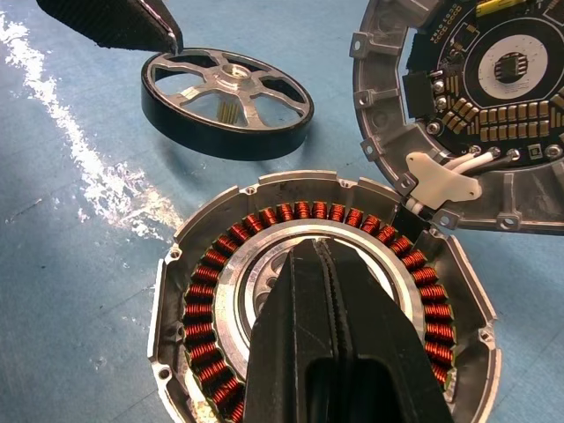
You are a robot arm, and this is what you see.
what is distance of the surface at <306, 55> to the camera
It's 259 millimeters away.
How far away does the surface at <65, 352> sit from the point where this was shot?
Somewhere near 123 millimeters.
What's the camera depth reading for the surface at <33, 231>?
155 millimeters from the camera.
